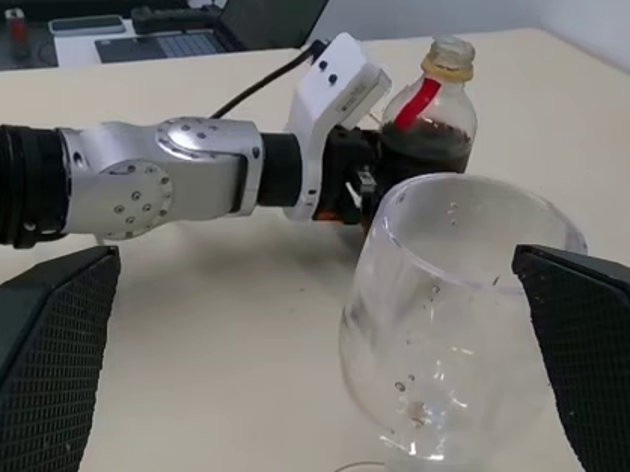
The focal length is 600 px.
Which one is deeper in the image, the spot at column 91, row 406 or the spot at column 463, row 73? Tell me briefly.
The spot at column 463, row 73, by depth.
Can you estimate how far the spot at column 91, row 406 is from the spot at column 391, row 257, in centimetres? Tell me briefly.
Around 10.4 cm.
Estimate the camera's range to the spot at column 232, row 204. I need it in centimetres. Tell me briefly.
35.7 cm from the camera.
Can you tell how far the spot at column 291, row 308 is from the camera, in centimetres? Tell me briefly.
Depth: 37.0 cm.
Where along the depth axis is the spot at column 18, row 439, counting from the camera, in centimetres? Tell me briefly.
6.3 cm or so.
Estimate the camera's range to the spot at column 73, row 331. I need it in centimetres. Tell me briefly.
It's roughly 7.9 cm from the lens.
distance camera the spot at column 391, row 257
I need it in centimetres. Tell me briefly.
The spot at column 391, row 257 sits about 17.3 cm away.
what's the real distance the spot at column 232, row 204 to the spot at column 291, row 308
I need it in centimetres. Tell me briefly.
That's roughly 7.4 cm.
